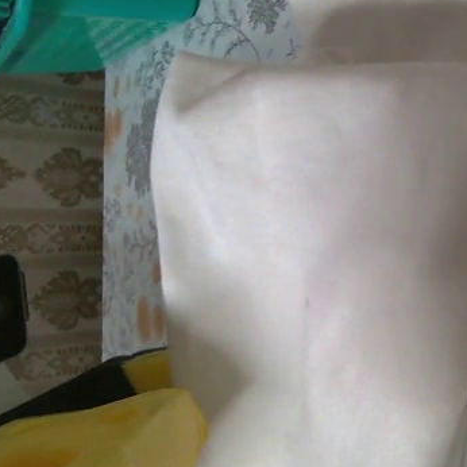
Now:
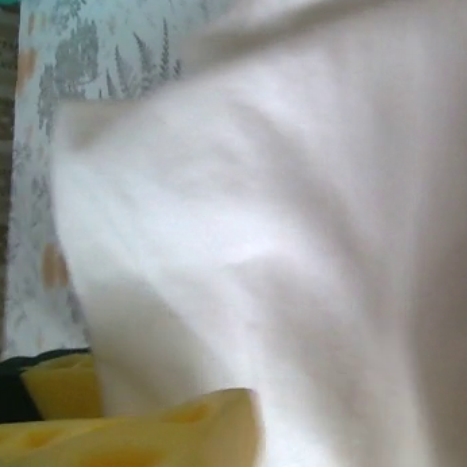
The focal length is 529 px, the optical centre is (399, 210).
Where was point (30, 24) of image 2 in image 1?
[115, 88]
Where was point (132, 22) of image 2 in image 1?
hidden
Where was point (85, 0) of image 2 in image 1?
[169, 60]
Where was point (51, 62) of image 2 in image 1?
[138, 122]
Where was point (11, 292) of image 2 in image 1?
[107, 344]
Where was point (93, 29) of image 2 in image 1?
hidden
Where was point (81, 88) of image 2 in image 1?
hidden
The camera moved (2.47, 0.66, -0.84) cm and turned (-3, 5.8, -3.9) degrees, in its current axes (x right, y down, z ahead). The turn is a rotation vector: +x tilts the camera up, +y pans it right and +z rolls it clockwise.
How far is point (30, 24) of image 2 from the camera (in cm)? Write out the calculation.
Same point in image 1: (115, 88)
Lens distortion: too large to triangulate
Depth: about 49.7 cm
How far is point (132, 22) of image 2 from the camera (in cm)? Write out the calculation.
Same point in image 1: hidden, so can't triangulate
Depth: about 32.7 cm
